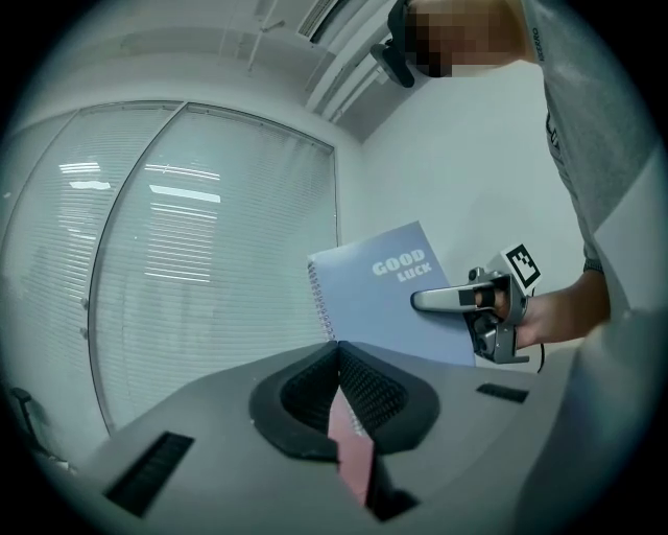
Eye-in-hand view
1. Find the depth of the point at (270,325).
59cm
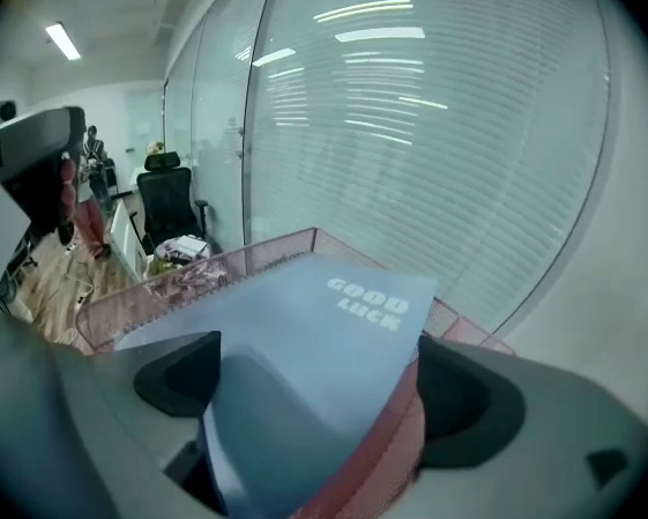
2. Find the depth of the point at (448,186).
31cm
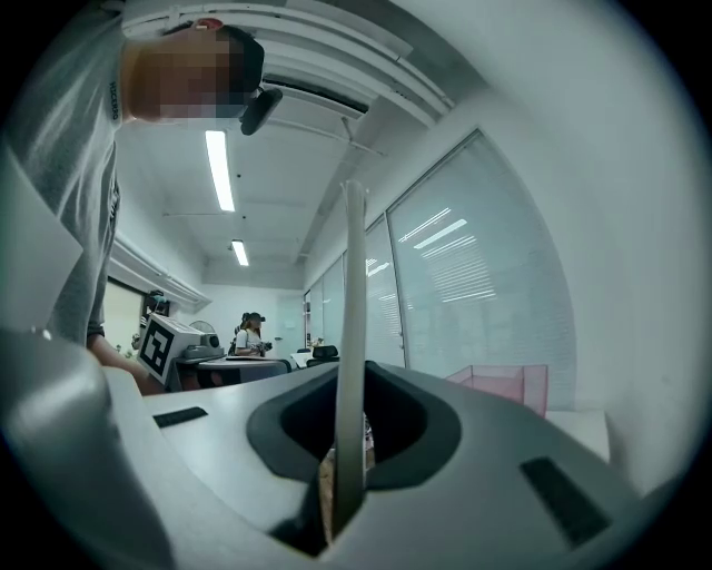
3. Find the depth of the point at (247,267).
465cm
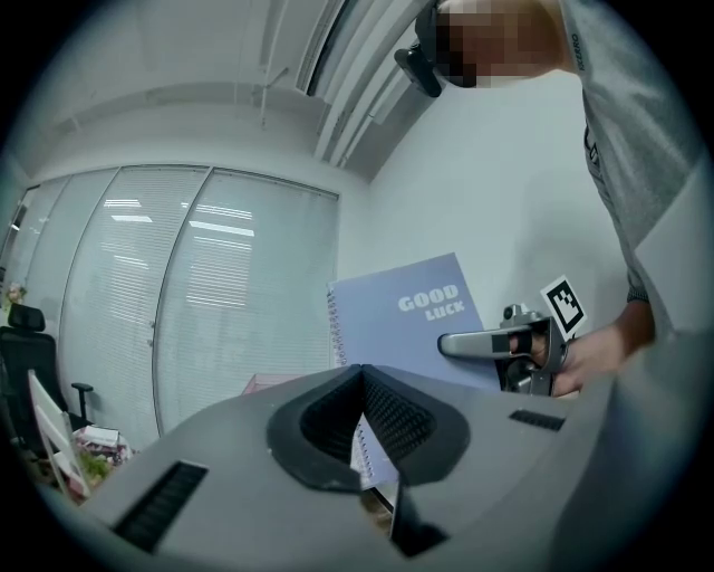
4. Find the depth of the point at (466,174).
63cm
